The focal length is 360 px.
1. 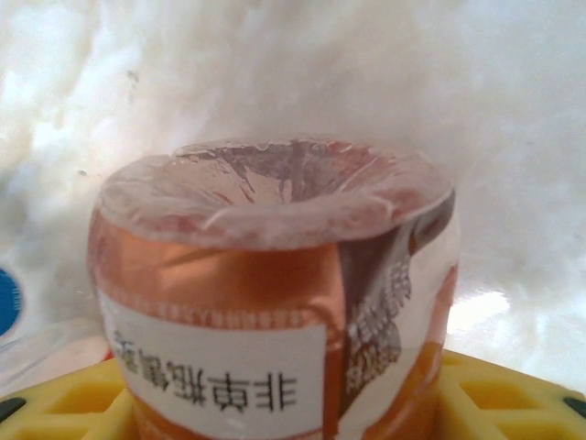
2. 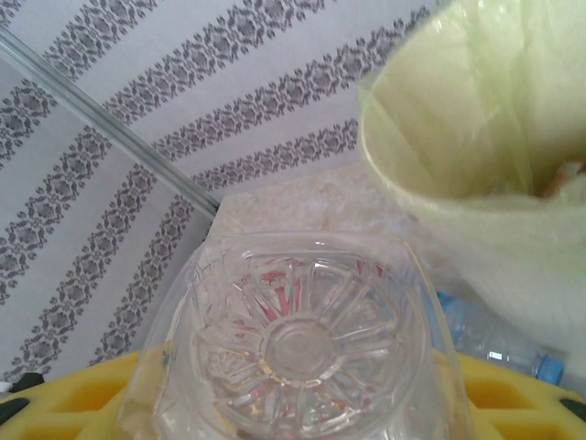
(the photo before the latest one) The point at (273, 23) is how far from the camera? The photo places the point at (273, 23) at a depth of 4.1 inches.
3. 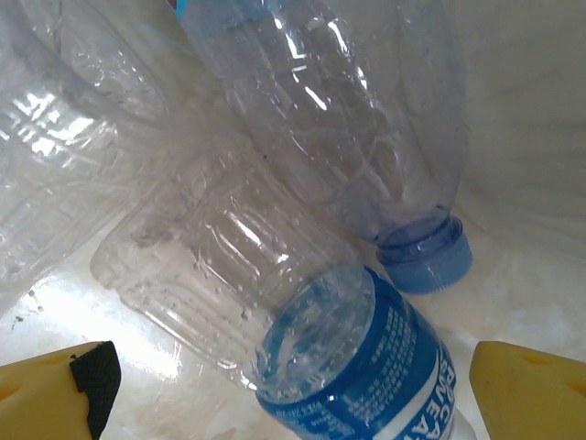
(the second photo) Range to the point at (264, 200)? The range from the camera to the point at (264, 200) is 34.9 inches.
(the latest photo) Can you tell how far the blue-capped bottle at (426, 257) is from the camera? The distance from the camera to the blue-capped bottle at (426, 257) is 4.8 inches.
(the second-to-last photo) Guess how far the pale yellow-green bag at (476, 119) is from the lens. As far as I can tell, the pale yellow-green bag at (476, 119) is 15.7 inches from the camera.
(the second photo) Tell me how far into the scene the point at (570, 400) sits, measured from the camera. The point at (570, 400) sits 2.5 inches from the camera.
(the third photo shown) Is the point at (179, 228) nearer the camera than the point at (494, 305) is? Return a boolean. true
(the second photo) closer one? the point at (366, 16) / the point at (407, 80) Comparing how far the point at (366, 16) and the point at (407, 80) are from the camera, the nearer is the point at (407, 80).
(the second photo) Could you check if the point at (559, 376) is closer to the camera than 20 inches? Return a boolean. true
